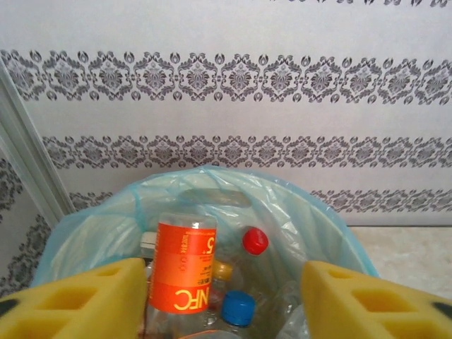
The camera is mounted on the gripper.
- 9.3 cm forward along the gripper axis — would that still leave it short of the red cap at x=255, y=241?
a: Yes
b: No
- a
- how far to strafe and how far to raise or lower to aim at the blue cap at x=239, y=308
a: right: 1.5 cm, up: 14.9 cm
b: right: 1.5 cm, down: 14.9 cm
- b
- The red cap at x=255, y=241: left or right of the hand?
a: left
b: right
- b
- What's the z-distance of the blue cap at x=239, y=308 from the camera?
a: 99.6 cm
b: 25.1 cm
c: 50.0 cm
- b
